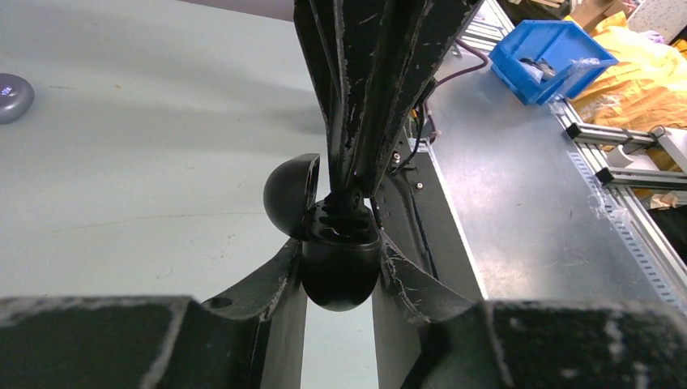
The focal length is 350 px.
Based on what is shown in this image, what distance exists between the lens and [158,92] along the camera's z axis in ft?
1.565

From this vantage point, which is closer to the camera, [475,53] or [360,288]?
[360,288]

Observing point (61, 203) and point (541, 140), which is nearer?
point (61, 203)

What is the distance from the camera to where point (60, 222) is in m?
0.348

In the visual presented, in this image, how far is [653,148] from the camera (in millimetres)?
802

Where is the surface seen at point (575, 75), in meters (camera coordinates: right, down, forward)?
(0.485, -0.251, 0.730)

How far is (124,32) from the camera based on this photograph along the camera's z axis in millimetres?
520

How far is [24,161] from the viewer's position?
371mm

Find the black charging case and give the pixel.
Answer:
(340, 285)

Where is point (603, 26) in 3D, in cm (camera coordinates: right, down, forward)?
(95.2, -62.2, 127.4)

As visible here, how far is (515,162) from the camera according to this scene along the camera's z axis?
0.634m

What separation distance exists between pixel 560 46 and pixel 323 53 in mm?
936

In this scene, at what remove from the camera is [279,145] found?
491mm

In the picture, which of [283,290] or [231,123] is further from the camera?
[231,123]

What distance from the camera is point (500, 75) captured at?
0.777 metres

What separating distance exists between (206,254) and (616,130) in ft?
2.878

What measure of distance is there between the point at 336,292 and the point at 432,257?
14.71 inches

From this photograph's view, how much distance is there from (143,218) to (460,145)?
1.622 ft
